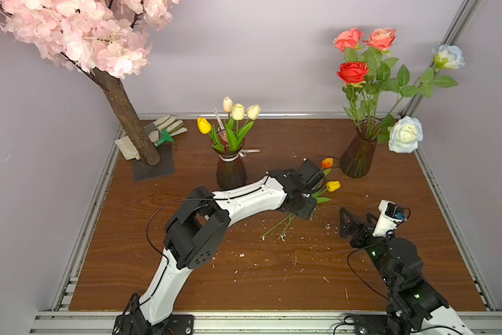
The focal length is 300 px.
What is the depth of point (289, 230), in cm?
91.9
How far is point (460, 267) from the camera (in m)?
0.857
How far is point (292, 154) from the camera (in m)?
1.109
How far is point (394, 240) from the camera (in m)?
0.637
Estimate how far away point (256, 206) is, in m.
0.605
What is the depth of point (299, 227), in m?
0.928
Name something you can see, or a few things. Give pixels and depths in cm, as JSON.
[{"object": "white rose large", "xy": [404, 135], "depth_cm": 70.5}, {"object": "right purple glass vase", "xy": [356, 159], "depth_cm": 97.8}]
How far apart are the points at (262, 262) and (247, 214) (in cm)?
33.1
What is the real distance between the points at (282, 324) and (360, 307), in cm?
21.0
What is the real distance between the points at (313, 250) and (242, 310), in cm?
25.8
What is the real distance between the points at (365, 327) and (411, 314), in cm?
18.6
